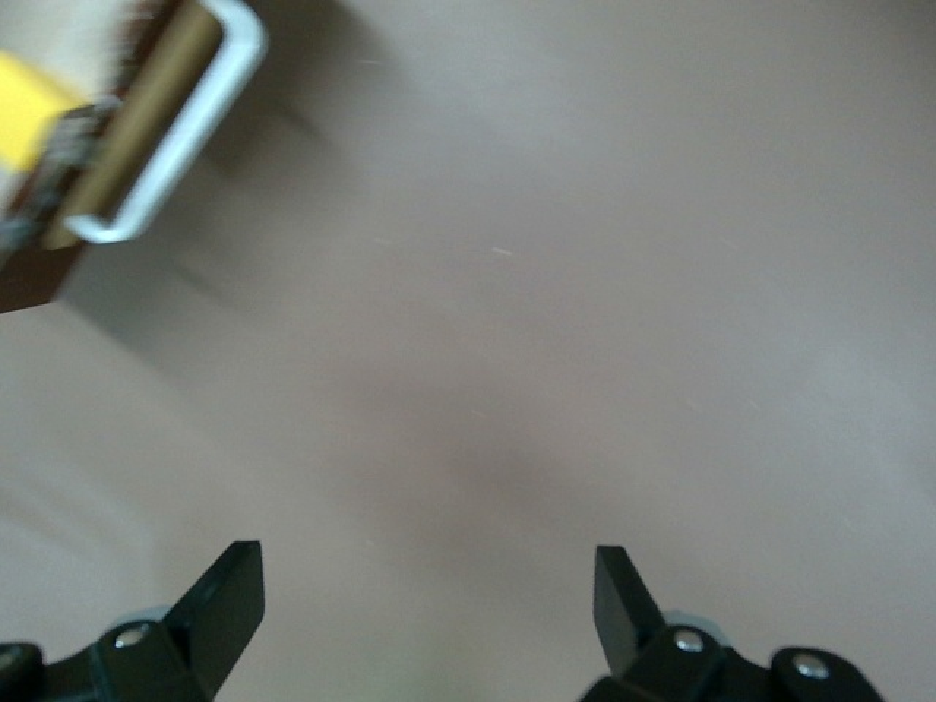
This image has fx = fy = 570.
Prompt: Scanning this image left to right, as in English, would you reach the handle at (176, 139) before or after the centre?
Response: Before

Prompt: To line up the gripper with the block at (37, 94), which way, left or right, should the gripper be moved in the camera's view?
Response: Left

